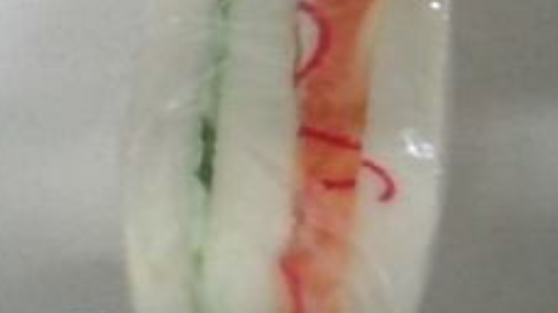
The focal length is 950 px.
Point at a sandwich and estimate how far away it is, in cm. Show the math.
Position in the image: (292, 172)
Edge pixels: (124, 197), (439, 214)
Size in pixels = sqrt((439 - 124)^2 + (214 - 197)^2) = 315 px
Actual size ≈ 4.7 cm
Depth = focal length * actual size / size in pixels = 950 * 4.7 / 315 = 14.2 cm
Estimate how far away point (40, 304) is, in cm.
22.7
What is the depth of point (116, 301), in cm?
22.5
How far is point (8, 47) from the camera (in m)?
0.213
